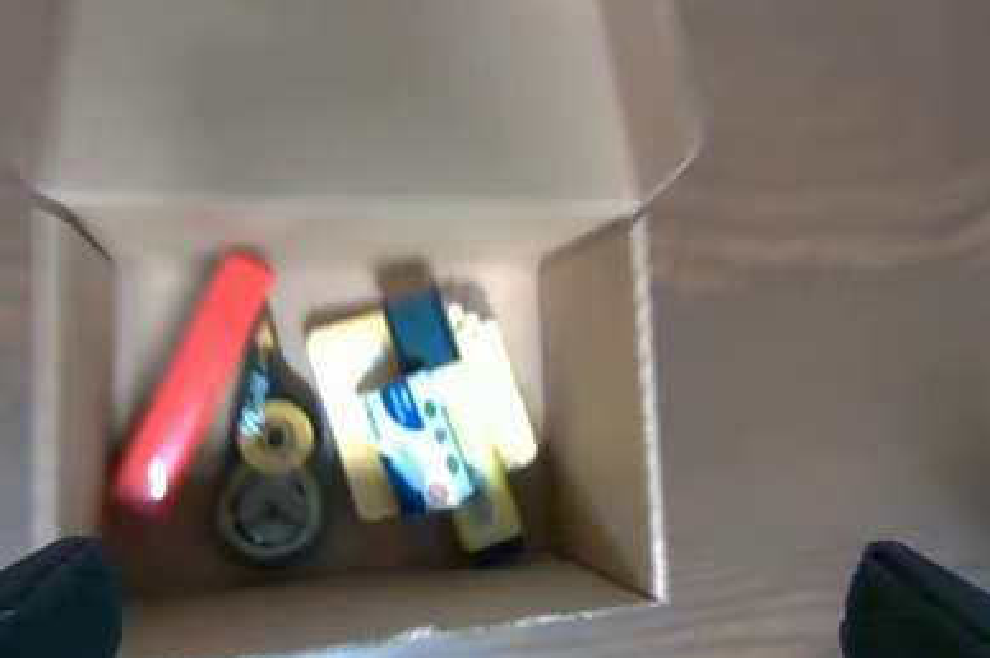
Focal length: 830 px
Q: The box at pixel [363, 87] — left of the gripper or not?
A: Yes.
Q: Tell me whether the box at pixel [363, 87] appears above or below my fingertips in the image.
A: Above.
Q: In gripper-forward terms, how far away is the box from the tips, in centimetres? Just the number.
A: 21.2
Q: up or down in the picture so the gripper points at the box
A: up
